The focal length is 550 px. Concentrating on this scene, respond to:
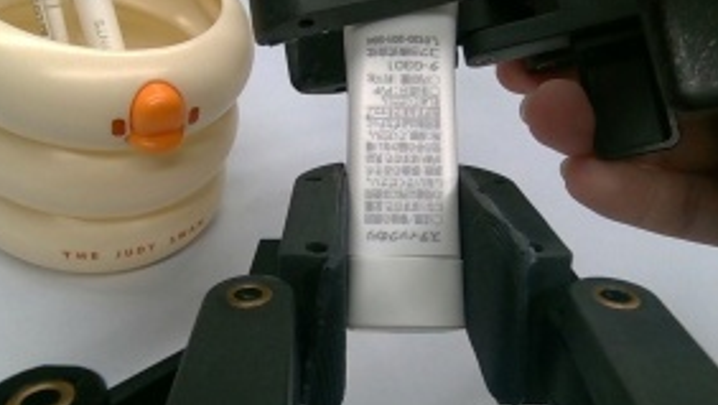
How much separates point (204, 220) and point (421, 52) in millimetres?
153

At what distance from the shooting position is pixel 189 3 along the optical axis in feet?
0.709

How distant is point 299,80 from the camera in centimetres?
14.0

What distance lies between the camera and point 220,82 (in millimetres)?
173

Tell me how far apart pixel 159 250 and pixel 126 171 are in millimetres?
47

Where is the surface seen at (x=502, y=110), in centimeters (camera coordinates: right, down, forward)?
(10.4, -6.6, 40.1)

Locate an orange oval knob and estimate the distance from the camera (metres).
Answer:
(154,113), 0.156 metres

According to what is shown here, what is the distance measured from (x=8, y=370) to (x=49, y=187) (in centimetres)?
6.4

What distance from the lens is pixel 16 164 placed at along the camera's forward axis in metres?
0.165

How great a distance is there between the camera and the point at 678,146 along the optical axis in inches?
5.47

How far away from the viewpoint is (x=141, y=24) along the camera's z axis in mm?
224

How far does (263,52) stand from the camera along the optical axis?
352mm

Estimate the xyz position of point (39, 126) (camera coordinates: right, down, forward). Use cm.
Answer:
(-8.8, -2.1, 15.2)

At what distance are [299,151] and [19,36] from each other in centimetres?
16.5

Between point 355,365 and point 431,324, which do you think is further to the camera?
point 355,365

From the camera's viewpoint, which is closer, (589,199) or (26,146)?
(589,199)

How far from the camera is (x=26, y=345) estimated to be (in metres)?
0.188

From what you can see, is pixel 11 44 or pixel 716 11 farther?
pixel 11 44
